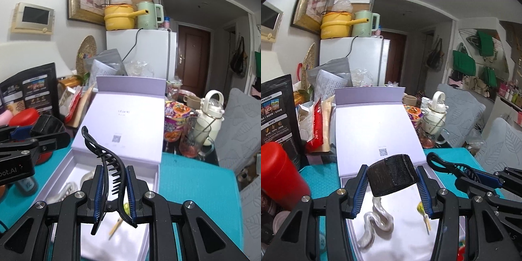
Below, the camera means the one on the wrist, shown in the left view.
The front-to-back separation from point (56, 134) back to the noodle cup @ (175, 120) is 0.272 metres.
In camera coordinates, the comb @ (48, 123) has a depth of 0.127 metres.
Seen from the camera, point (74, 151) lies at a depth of 0.312 metres.
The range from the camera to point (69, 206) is 0.058 metres.
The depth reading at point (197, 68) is 3.016 metres.
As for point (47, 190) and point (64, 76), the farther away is point (64, 76).
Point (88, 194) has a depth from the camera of 0.073 metres.
